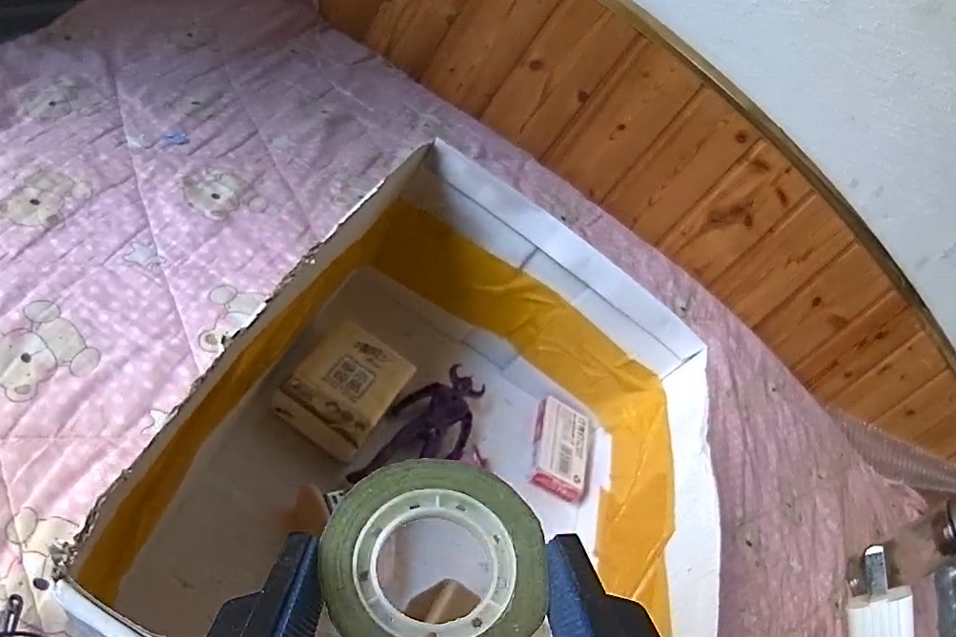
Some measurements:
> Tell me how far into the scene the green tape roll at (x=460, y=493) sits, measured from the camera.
About 0.122 m
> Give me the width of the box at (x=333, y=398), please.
About 0.054 m
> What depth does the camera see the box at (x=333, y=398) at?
About 0.312 m
